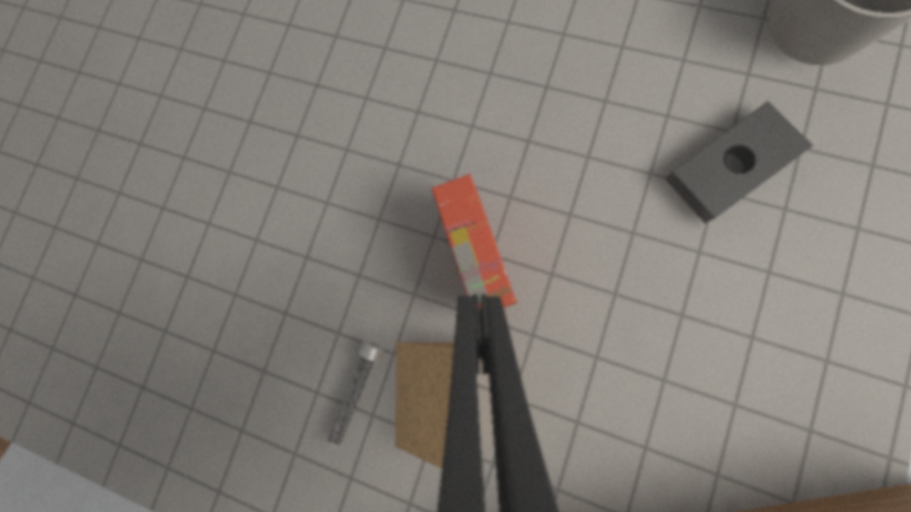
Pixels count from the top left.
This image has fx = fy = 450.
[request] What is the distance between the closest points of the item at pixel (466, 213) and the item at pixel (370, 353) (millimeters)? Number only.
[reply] 57
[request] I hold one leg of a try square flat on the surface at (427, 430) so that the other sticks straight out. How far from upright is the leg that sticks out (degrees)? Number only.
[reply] 46
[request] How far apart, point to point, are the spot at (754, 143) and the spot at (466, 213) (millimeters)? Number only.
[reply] 152
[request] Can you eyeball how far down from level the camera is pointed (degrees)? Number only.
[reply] 79
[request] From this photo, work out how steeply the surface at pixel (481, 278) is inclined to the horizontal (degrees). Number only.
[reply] 0
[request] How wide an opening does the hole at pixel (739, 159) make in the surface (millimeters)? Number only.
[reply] 16
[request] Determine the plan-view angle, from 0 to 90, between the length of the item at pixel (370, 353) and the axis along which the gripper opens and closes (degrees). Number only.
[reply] 69
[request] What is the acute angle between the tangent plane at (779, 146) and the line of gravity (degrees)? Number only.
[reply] 90
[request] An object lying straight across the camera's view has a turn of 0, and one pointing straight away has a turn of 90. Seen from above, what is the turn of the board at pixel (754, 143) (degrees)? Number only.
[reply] 36
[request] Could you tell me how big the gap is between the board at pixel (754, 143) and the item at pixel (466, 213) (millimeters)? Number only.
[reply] 98
